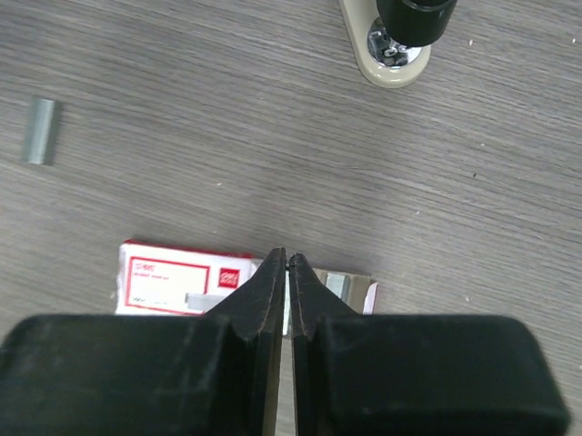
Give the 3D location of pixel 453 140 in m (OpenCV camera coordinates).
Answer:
(0.085, -0.041, 0.186)

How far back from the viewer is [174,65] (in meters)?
0.19

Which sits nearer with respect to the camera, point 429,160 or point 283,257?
point 283,257

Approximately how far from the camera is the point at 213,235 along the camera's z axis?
0.19m

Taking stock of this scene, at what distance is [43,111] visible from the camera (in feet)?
0.63

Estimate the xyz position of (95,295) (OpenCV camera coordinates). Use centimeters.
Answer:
(-10.9, 4.3, 19.5)

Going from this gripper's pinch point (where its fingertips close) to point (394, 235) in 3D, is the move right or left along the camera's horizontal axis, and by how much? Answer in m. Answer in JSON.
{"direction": "right", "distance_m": 0.057}

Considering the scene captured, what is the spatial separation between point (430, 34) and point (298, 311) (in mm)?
124

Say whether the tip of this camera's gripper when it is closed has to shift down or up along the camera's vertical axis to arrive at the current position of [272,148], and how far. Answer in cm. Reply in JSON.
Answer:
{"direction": "up", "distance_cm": 5.5}

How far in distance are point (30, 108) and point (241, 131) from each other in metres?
0.12

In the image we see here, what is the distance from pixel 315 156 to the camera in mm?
189

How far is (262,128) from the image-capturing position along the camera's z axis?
19.0 cm

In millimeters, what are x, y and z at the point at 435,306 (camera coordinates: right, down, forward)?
(76, 47, 189)

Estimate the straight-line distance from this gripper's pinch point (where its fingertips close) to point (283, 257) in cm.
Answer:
0.9

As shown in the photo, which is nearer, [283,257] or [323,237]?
[283,257]

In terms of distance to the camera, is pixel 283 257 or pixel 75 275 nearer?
pixel 283 257

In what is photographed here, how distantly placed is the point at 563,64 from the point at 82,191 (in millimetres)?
265

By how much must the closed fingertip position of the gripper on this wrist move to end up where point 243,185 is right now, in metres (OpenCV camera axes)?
(-0.023, -0.035, 0.041)

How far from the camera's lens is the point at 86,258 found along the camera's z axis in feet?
0.64

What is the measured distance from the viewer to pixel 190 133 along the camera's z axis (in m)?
0.19

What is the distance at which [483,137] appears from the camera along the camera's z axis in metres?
0.19

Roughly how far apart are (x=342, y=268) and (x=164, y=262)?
0.09 m

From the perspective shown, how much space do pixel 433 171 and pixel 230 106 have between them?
0.11m

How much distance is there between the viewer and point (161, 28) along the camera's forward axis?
0.19 m

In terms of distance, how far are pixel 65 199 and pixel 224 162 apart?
9.1 cm
